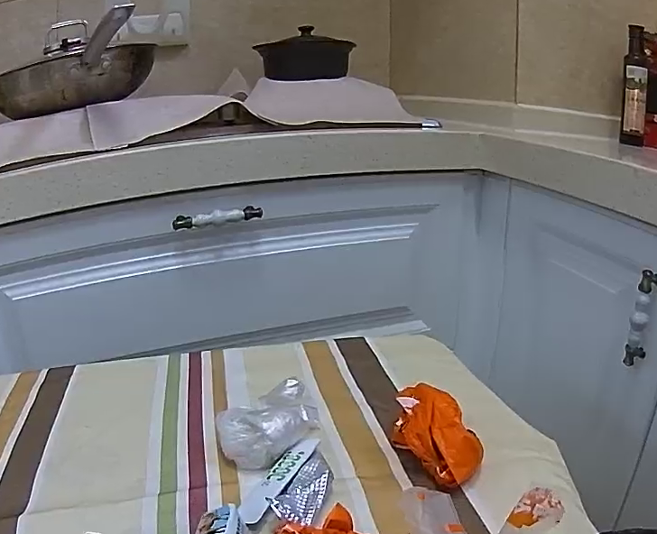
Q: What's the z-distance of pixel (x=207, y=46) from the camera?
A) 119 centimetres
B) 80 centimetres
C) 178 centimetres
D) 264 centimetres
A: A
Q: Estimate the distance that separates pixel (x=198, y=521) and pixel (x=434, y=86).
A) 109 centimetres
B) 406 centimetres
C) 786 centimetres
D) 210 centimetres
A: A
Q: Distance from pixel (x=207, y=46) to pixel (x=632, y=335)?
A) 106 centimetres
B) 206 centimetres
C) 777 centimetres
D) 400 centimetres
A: A
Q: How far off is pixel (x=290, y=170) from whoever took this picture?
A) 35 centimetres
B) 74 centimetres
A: B
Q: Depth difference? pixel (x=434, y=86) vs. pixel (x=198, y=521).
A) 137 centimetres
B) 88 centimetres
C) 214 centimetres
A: B
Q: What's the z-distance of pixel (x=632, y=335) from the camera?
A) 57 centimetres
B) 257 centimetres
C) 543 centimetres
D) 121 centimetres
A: A
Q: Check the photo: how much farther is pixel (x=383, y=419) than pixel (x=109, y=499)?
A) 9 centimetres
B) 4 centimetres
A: A
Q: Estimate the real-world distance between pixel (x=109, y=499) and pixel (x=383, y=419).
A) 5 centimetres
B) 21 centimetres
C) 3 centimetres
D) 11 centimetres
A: B
